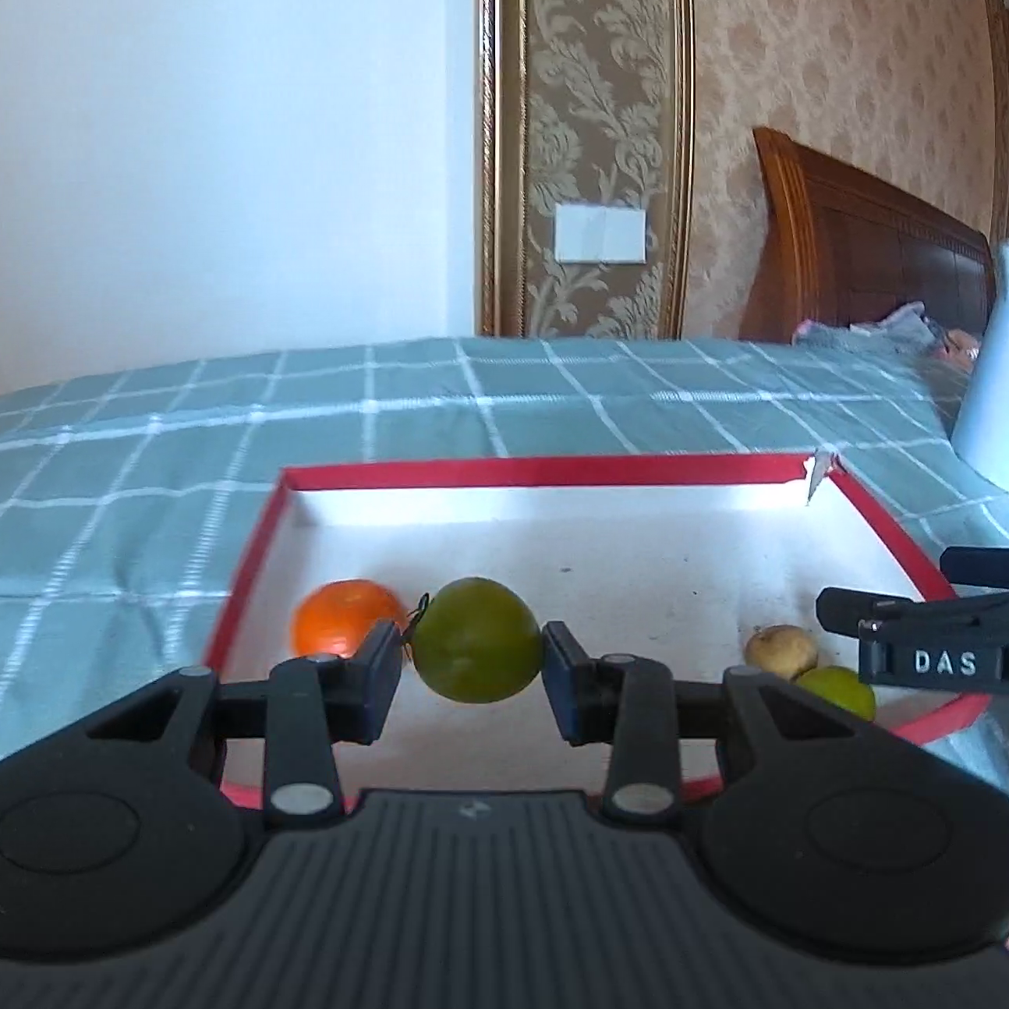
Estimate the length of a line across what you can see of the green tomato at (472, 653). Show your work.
Actual size ≈ 3.0 cm
Opposite edges: (445, 697), (511, 592)
Size in pixels = √((511 − 445)² + (697 − 592)²) = 124 px
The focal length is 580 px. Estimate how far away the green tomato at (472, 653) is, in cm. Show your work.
Distance = focal length × actual size ÷ size in pixels = 580 × 3.0 ÷ 124 = 14.0 cm
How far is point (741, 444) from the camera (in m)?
0.400
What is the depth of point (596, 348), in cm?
58.4
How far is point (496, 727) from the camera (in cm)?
19.5
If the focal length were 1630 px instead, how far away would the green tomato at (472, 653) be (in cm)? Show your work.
Distance = focal length × actual size ÷ size in pixels = 1630 × 3.0 ÷ 124 = 39.4 cm
